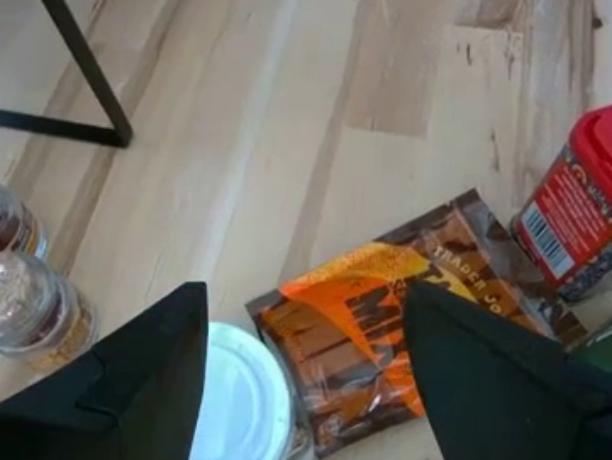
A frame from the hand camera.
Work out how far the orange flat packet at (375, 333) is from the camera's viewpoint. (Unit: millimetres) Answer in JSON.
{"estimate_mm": 229}
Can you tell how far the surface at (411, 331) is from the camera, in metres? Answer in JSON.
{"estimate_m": 0.101}
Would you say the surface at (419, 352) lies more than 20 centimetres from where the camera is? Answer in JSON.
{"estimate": false}
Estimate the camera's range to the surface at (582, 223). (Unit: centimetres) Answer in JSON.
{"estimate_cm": 21.3}
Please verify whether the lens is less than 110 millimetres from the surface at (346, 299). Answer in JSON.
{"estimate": false}
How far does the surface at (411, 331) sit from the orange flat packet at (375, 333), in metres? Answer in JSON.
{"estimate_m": 0.131}
